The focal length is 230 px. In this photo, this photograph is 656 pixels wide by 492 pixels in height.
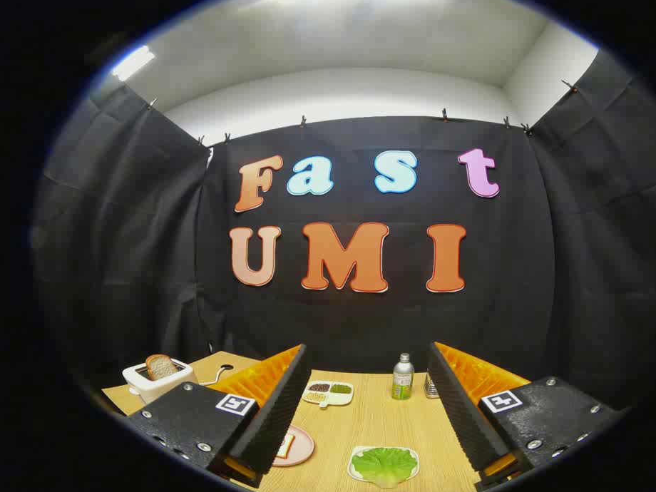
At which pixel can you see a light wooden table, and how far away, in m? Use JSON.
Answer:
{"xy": [377, 421], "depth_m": 0.440}

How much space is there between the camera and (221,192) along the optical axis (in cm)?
127.0

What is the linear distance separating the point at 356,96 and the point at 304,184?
33.87 inches

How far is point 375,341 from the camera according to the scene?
2.827 ft

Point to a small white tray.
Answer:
(355, 469)

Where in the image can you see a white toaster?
[161, 386]

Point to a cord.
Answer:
(217, 376)

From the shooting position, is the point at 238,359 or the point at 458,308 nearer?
the point at 458,308

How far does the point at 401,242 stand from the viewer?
0.91 meters

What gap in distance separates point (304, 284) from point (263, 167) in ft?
2.48

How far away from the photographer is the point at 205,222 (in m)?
1.26

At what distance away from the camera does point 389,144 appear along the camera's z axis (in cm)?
102.4

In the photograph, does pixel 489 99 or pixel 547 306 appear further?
pixel 489 99

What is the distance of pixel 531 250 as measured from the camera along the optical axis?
730 mm

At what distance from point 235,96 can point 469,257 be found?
2310 millimetres

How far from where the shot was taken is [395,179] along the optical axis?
3.185ft

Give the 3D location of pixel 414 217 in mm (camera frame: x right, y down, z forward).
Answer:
(354, -136, 912)

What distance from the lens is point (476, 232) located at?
826 mm

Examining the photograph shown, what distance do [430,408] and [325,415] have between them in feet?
0.99

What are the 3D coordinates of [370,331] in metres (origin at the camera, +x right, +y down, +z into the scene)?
(0.161, 0.399, 0.875)

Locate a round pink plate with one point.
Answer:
(295, 446)

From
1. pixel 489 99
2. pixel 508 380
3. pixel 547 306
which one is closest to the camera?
pixel 508 380

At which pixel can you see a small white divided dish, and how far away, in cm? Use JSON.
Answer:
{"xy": [329, 393], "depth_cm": 60.0}
